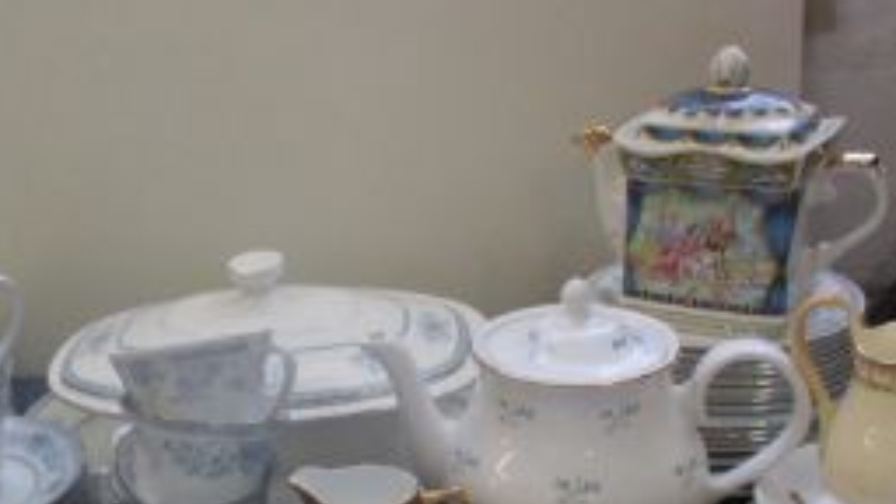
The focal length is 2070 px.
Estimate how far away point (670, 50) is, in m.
1.321
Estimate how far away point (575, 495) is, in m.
1.063
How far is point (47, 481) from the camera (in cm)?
116.5
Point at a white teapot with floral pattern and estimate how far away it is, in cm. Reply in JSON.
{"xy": [582, 432], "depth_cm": 105.9}
